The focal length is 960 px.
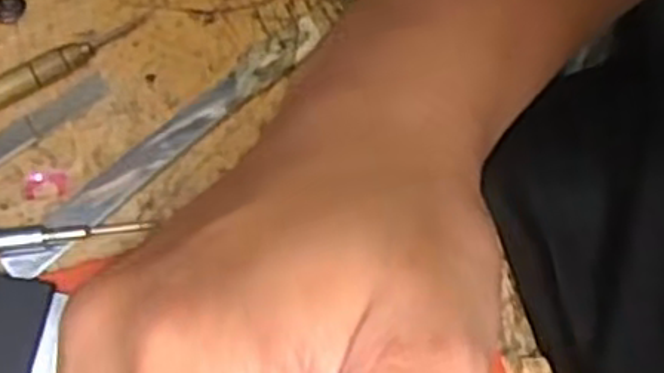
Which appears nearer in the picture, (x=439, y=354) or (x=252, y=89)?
(x=439, y=354)

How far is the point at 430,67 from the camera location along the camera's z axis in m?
0.225

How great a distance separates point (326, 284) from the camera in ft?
0.585

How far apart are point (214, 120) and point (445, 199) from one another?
0.095 metres

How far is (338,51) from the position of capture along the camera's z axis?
0.239 m

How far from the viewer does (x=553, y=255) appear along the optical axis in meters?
0.452

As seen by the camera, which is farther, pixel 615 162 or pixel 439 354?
pixel 615 162

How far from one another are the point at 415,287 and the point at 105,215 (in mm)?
117

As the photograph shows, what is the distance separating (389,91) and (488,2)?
0.035m

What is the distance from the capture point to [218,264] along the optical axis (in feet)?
0.595

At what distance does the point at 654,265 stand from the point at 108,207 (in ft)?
0.869

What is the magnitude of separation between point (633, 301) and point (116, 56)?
0.261 m

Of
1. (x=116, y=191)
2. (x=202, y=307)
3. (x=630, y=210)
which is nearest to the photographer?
(x=202, y=307)

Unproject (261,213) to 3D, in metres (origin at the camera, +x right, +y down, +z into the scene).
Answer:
(-0.014, 0.006, 0.193)

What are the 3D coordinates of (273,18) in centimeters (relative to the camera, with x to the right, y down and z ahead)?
(-1.8, -5.1, 29.1)

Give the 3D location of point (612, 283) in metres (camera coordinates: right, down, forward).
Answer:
(0.122, 0.042, 0.441)

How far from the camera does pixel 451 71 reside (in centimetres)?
22.5

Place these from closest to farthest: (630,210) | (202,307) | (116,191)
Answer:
(202,307) → (116,191) → (630,210)

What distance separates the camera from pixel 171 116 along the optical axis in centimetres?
28.0

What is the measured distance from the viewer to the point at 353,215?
19.1cm

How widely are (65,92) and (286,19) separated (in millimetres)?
70

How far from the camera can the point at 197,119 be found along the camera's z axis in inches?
11.01
